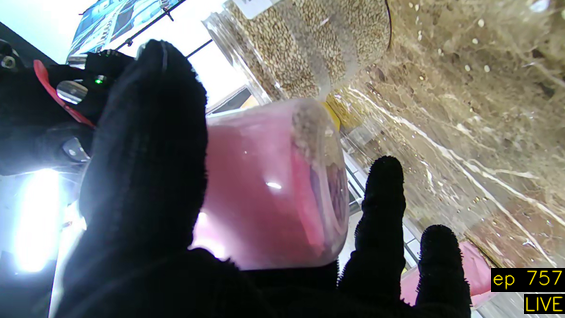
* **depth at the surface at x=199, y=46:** 2.177 m
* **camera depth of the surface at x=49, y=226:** 1.888 m
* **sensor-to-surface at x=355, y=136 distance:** 0.399 m
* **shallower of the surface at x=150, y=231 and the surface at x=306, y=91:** The surface at x=150, y=231
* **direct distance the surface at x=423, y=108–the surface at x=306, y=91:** 0.090 m
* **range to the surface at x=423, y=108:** 0.174 m
